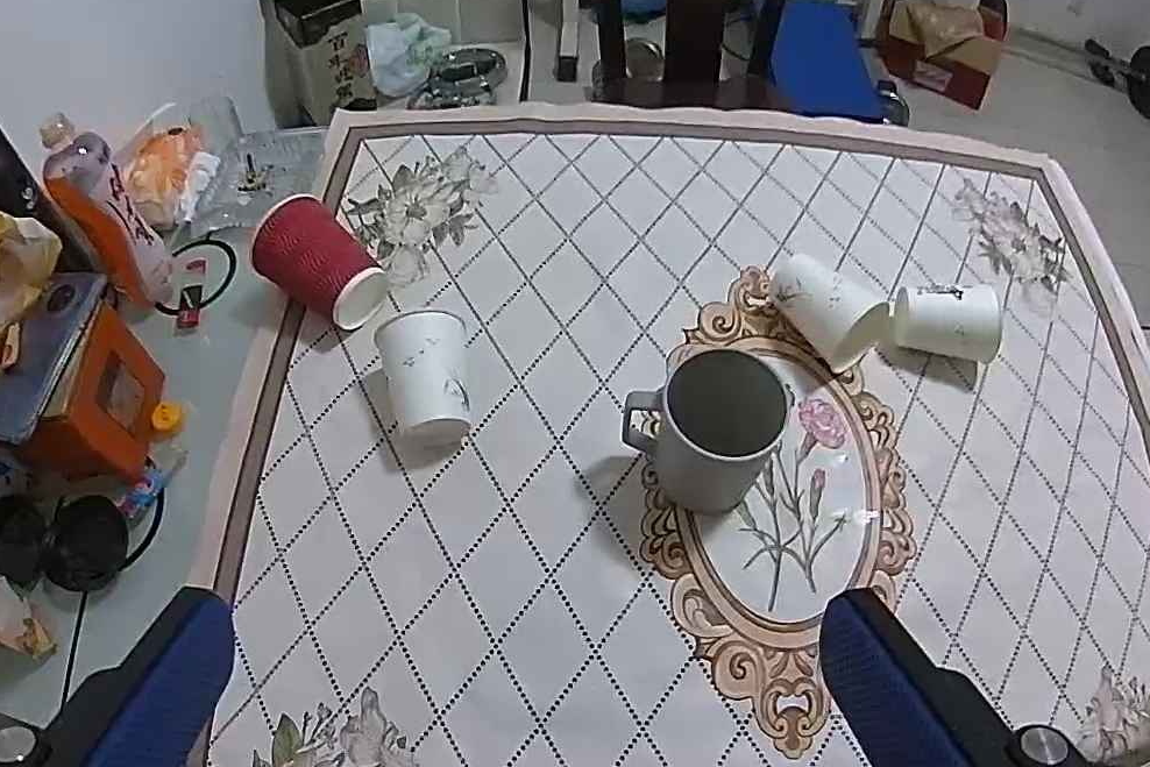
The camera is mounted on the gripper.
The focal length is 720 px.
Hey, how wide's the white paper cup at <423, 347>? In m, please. 0.058m
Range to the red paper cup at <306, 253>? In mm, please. 574mm
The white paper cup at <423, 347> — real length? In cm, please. 9.9cm
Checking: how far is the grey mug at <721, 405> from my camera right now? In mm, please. 474mm
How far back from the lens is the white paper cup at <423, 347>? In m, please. 0.523m
